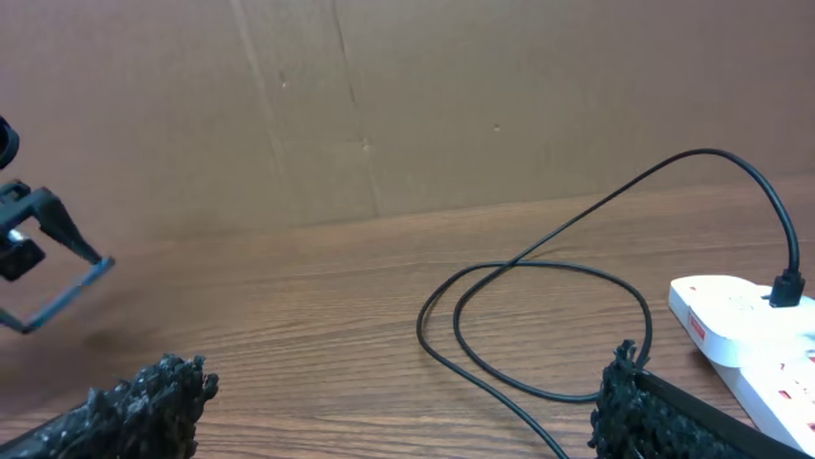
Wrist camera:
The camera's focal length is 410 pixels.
- side shift to align with the white power strip located at <754, 337>: Right by 21.4 centimeters
- the white power strip located at <754, 337> camera distance: 25.1 centimeters
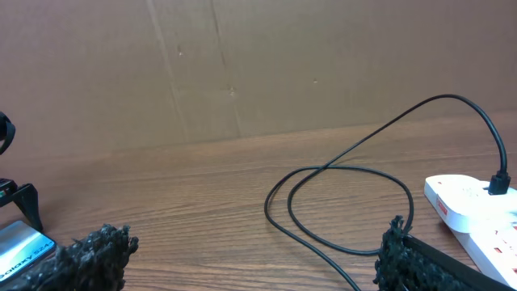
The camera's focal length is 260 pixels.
- side shift to align with the white power strip located at <478, 213>: Right by 21.4 centimeters
- the white power strip located at <478, 213> camera distance: 25.1 centimeters
